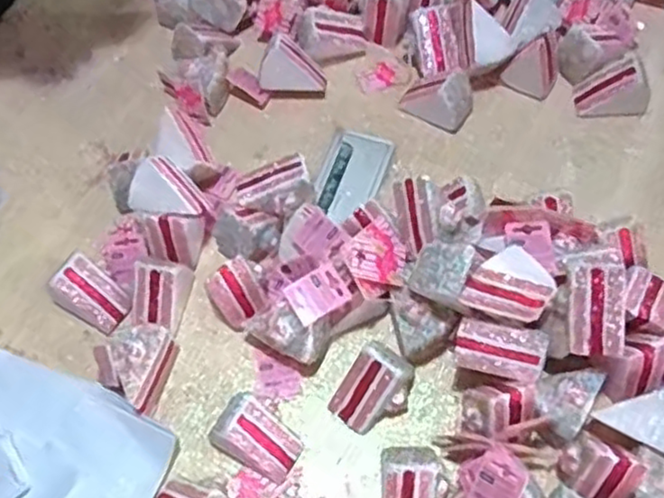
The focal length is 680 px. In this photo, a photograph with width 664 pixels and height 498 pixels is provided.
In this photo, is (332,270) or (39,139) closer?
(332,270)

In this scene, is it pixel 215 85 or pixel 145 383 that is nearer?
pixel 145 383

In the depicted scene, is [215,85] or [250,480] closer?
[250,480]

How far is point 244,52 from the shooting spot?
98.0 centimetres

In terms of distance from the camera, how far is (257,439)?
690 millimetres

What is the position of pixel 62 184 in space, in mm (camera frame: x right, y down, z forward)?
(-345, -83, 876)

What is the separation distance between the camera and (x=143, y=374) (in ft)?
2.33

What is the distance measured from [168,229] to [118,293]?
0.345 feet

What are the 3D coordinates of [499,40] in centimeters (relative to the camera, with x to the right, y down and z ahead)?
(21.9, -27.4, 89.7)

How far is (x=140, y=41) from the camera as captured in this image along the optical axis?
98.1cm

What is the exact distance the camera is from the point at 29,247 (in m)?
0.84

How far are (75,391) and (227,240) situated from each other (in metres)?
0.23

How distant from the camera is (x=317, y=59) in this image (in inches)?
36.26

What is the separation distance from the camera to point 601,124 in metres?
0.91

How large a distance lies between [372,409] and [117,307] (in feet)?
1.03

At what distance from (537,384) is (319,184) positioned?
1.185 ft

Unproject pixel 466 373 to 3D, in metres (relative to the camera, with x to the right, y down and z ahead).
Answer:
(0.144, 0.134, 0.733)

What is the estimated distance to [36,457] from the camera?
0.70m

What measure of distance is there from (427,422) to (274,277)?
9.31 inches

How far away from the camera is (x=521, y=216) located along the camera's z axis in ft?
2.42

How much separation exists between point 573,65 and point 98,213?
2.123ft
